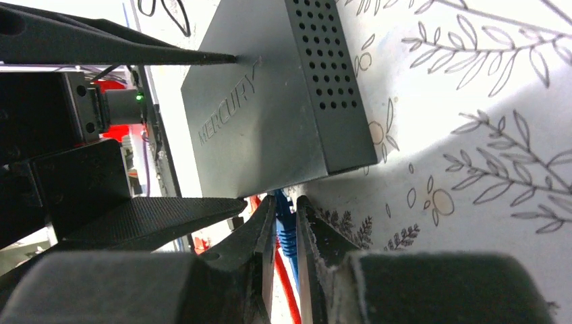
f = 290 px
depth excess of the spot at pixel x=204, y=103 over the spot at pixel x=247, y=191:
35 mm
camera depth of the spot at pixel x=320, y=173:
101 mm
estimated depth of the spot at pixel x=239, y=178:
159 mm
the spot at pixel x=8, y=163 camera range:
127 mm
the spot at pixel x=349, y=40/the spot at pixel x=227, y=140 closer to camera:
the spot at pixel x=349, y=40
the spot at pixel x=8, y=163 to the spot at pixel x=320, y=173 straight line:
137 mm
